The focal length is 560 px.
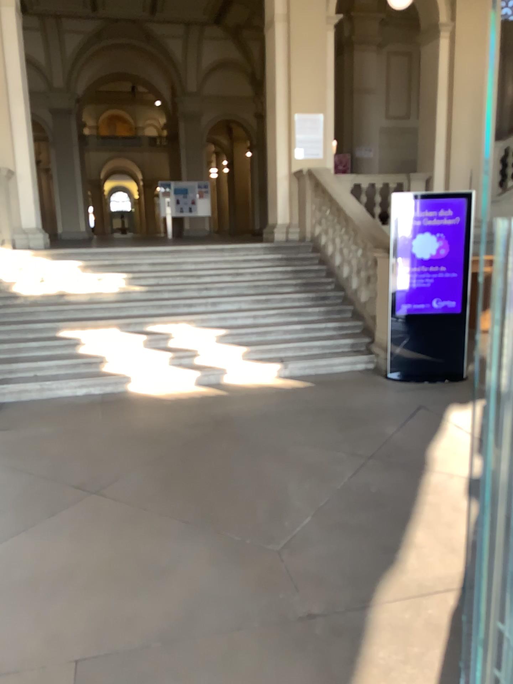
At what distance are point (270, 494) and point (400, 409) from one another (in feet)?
5.97

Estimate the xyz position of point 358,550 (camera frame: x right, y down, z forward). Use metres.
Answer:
(0.49, 1.03, 2.66)

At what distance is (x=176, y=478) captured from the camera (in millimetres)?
3461

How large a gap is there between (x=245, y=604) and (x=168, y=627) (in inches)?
12.8

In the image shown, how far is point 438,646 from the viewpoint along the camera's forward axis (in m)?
2.05

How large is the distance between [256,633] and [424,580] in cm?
80

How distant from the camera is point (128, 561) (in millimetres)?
2615

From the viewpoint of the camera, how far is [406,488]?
3268mm

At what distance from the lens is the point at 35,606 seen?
2.31 metres

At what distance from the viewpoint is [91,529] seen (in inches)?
114

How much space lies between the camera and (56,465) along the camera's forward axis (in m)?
3.70

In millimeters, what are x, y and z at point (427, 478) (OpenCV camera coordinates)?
(1044, 872, 3391)

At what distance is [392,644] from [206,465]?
1814 millimetres

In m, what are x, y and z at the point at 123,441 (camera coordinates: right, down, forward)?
(-0.97, 0.78, 4.09)

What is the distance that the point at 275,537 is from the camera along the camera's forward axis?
2.78m

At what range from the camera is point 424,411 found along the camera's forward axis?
4551 millimetres
